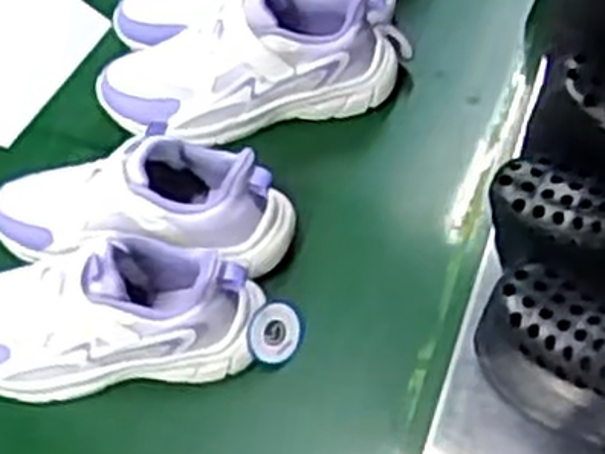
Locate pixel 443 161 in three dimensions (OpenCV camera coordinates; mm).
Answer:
(142, -65, 1041)

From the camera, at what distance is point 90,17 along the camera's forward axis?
1.09 meters

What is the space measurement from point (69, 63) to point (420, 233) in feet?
1.38

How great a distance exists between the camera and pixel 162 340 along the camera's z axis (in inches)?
31.09

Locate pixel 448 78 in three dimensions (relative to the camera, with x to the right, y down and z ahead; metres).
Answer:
(0.143, -0.145, 1.013)

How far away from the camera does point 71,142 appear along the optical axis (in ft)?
3.24

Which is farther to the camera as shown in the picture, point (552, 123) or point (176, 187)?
point (176, 187)

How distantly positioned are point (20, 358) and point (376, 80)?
382 millimetres

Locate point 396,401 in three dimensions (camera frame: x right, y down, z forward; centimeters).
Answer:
(7.1, 12.9, 79.6)

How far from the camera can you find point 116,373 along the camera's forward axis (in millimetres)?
822

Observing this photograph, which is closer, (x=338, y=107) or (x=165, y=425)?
(x=165, y=425)

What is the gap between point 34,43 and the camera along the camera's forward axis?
3.745 ft

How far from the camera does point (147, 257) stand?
815 millimetres

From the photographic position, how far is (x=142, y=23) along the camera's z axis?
1.01 metres

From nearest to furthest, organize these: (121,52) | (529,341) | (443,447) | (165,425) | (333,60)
(529,341), (443,447), (165,425), (333,60), (121,52)

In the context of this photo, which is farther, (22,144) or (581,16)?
(22,144)

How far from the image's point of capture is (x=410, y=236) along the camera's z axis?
41.99 inches

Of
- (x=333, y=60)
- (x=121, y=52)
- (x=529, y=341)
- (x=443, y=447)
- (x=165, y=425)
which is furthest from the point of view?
(x=121, y=52)

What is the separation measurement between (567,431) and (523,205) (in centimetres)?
16.7

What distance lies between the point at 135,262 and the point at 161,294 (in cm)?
4.2

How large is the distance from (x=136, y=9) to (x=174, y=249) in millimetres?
307

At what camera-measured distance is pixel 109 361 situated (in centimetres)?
80.7

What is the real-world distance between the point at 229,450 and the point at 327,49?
343 mm
